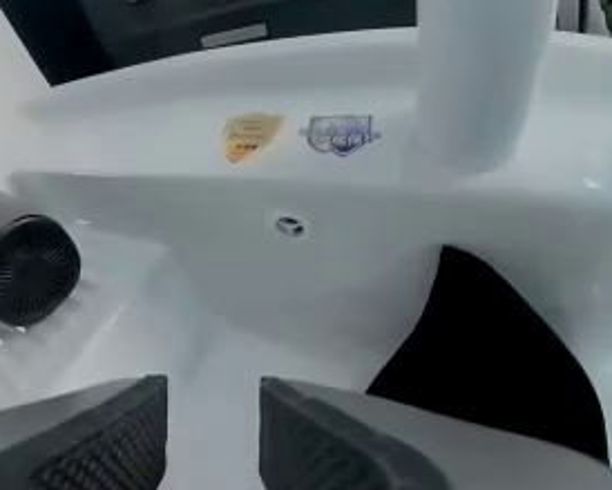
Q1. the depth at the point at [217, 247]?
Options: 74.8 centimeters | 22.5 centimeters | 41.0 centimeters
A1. 22.5 centimeters

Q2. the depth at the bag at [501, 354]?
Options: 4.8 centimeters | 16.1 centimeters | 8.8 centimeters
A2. 16.1 centimeters

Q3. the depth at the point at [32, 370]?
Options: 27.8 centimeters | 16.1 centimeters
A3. 16.1 centimeters

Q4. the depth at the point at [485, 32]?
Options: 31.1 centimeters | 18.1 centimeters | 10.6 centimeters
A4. 10.6 centimeters

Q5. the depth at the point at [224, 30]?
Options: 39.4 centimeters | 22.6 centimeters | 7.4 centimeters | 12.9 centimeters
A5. 39.4 centimeters

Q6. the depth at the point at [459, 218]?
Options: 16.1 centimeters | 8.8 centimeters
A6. 16.1 centimeters

